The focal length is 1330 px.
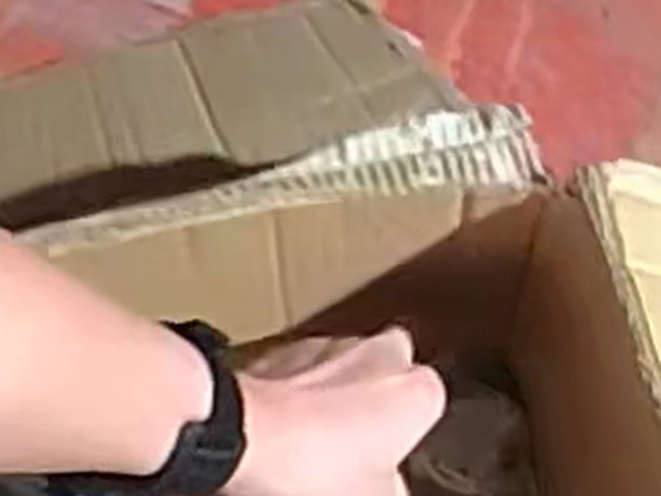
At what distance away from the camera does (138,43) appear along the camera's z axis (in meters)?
0.880

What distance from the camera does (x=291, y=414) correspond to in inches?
21.57

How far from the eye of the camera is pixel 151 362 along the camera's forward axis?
447 millimetres

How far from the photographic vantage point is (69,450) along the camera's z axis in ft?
1.429

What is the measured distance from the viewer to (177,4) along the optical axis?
91.2cm

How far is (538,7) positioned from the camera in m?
0.894

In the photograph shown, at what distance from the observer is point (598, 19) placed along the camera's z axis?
887 millimetres

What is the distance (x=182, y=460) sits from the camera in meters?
0.481

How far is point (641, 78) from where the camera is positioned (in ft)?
2.886
